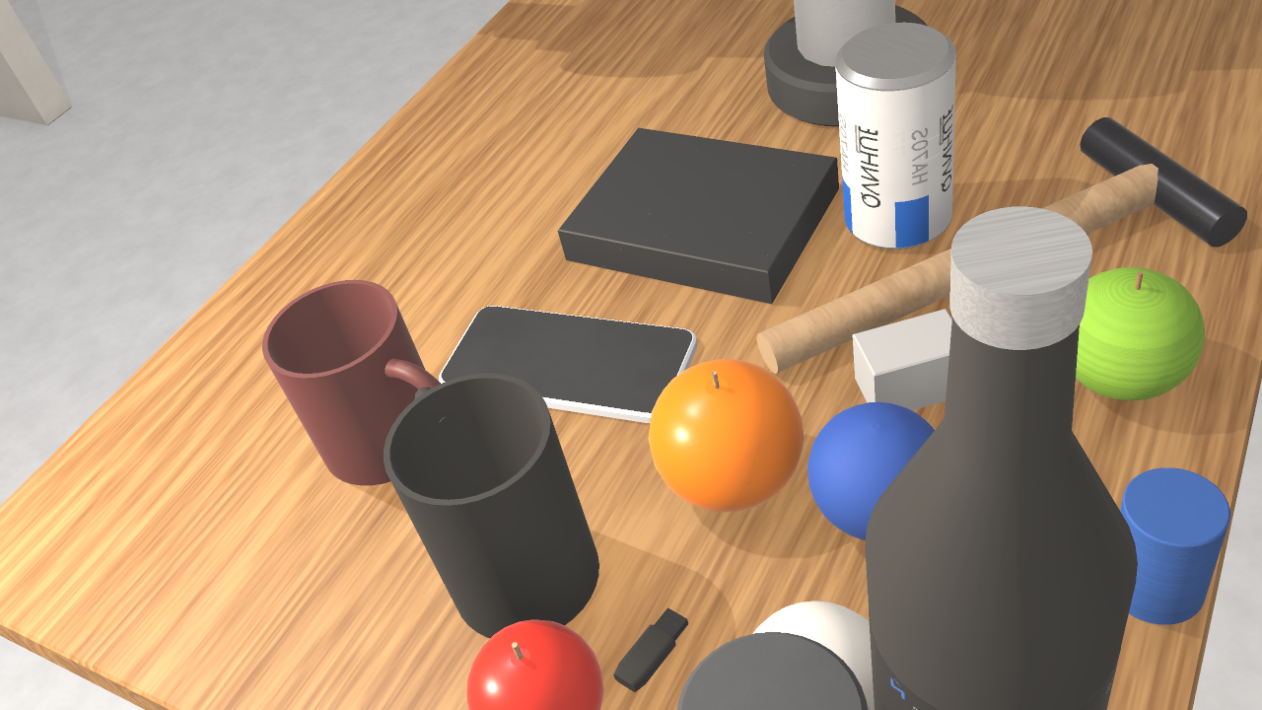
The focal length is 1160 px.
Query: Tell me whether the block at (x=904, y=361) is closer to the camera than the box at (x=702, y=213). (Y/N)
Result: Y
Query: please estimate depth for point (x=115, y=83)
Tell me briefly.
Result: The camera is 296.3 cm from point (x=115, y=83).
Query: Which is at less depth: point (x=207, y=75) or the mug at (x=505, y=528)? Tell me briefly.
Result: Looks like the mug at (x=505, y=528).
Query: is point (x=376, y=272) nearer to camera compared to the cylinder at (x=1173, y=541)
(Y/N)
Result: N
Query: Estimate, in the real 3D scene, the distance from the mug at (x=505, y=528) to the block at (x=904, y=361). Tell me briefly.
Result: About 22.9 cm apart.
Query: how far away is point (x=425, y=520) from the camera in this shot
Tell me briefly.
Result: 50.2 cm, roughly.
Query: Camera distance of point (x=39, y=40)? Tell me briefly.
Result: About 322.5 cm from the camera.
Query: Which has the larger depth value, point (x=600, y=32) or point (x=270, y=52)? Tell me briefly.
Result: I'd go with point (x=270, y=52).
